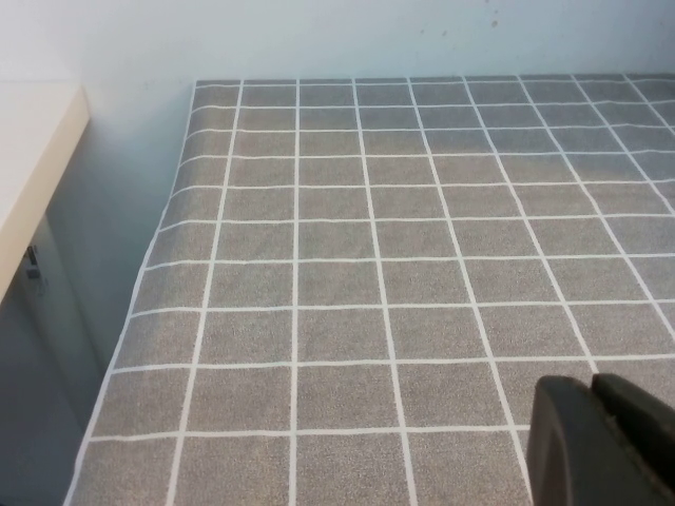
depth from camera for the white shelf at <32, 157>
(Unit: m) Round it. About 0.48 m
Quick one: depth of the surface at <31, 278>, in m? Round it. About 0.62 m
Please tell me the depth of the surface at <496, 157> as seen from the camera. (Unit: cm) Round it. About 47 cm
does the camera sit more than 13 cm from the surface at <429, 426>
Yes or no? Yes
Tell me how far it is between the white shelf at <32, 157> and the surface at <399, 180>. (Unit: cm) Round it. About 27 cm
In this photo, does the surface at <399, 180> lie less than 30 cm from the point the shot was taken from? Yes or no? No
